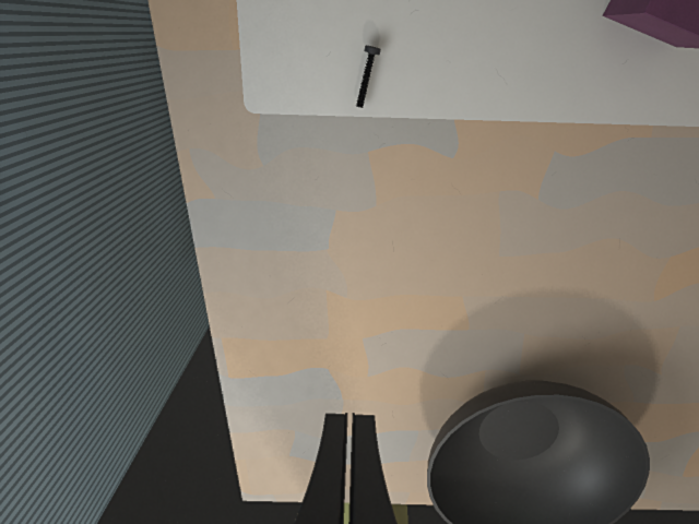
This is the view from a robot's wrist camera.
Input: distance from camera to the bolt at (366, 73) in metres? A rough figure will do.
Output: 0.34
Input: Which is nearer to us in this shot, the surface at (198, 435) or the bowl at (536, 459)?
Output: bowl at (536, 459)
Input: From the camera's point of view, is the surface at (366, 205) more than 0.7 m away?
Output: no
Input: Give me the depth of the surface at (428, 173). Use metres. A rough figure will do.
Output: 0.38
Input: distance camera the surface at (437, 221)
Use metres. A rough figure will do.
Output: 0.39
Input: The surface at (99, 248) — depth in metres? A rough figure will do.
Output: 0.56
